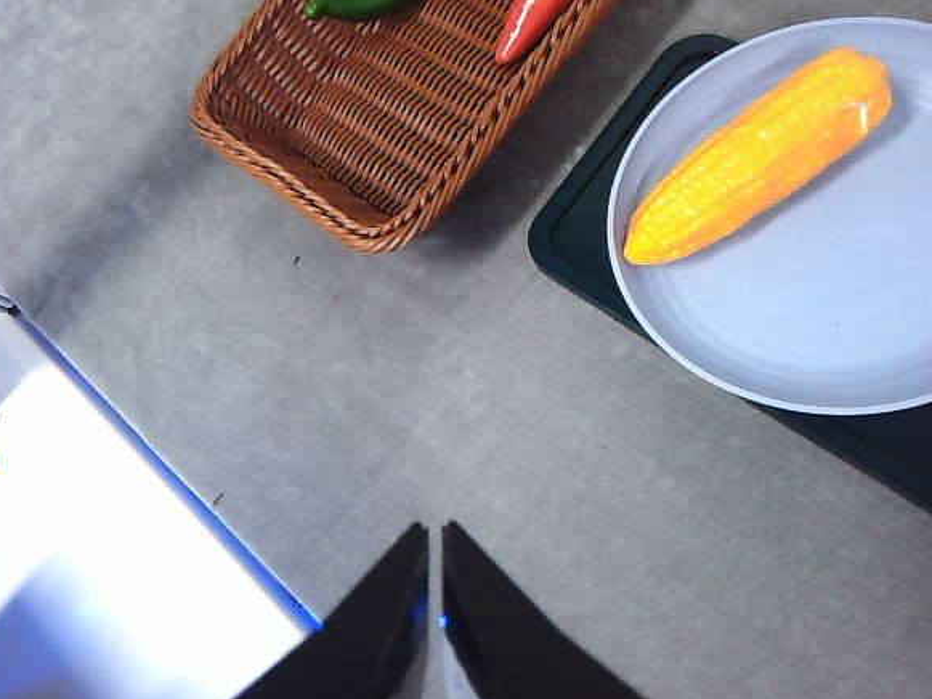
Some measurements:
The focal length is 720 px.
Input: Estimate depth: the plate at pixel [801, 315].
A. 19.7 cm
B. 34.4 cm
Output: B. 34.4 cm
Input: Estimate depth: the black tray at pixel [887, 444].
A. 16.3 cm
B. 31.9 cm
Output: B. 31.9 cm
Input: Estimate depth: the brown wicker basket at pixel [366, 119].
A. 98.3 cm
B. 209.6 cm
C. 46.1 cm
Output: C. 46.1 cm
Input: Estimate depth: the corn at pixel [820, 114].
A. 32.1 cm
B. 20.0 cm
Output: A. 32.1 cm
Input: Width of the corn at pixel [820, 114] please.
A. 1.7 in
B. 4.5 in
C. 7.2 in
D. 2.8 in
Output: A. 1.7 in
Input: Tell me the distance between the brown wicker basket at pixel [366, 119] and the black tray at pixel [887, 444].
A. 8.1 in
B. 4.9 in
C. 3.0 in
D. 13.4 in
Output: D. 13.4 in
